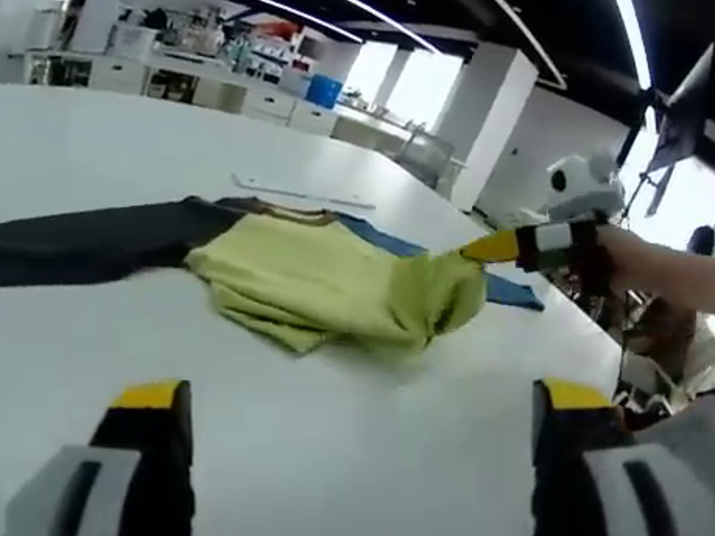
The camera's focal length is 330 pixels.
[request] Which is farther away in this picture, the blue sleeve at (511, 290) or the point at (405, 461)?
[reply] The blue sleeve at (511, 290)
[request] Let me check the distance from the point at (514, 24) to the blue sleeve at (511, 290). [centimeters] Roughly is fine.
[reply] 415 cm
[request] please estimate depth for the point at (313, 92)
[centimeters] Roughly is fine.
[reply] 249 cm
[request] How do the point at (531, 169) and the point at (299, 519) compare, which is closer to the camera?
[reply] The point at (299, 519)
